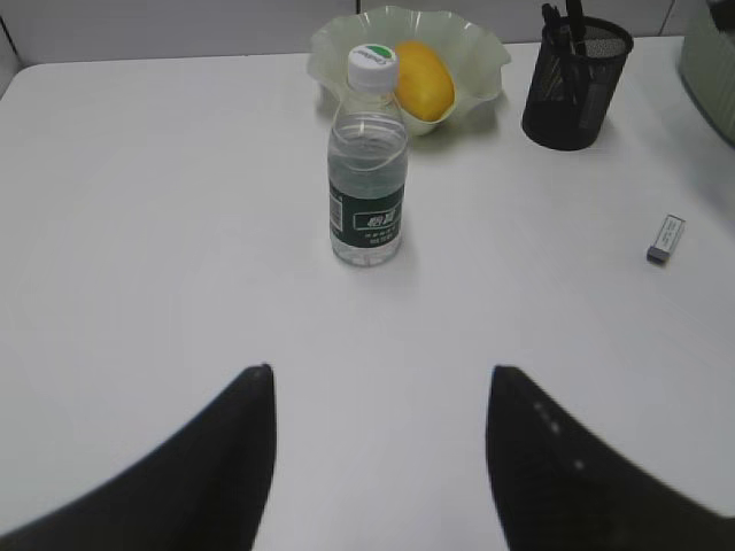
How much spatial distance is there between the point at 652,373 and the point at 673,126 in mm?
321

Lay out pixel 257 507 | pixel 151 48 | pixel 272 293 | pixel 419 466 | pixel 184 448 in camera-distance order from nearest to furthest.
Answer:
pixel 184 448 → pixel 257 507 → pixel 419 466 → pixel 272 293 → pixel 151 48

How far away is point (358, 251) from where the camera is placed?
44.7 centimetres

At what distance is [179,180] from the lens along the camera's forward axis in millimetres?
525

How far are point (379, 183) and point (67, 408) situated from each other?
0.26 meters

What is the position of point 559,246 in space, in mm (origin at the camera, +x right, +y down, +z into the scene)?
(163, -7, 481)

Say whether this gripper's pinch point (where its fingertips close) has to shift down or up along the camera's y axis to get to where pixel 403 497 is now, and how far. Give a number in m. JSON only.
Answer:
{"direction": "down", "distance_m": 0.110}

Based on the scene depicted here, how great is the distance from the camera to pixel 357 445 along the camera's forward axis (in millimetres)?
360

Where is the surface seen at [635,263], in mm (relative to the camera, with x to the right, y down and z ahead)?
(221, 7, 470)

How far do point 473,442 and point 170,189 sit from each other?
34.2 cm

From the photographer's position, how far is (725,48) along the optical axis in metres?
0.57

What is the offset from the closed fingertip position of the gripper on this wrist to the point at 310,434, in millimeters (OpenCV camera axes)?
(-39, 80, 244)

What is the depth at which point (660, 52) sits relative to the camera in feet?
2.33

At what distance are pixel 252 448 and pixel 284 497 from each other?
0.26 metres

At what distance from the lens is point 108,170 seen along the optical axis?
53.2 cm

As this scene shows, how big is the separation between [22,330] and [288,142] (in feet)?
0.94

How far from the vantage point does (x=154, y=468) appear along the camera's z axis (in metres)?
0.08

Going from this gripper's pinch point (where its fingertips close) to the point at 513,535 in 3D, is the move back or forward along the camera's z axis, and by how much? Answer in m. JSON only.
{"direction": "back", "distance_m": 0.018}

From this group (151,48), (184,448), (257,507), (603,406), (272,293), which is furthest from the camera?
(151,48)

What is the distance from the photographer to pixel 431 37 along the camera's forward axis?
645 mm

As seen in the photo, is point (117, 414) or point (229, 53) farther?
point (229, 53)

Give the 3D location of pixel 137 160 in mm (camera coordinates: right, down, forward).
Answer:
(-220, -90, 543)

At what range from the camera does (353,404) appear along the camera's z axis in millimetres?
379

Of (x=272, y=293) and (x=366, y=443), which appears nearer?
(x=366, y=443)

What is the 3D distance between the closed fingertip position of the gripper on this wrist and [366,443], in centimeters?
25.6

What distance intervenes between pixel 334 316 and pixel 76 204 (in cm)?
25.9

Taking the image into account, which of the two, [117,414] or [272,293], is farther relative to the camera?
[272,293]
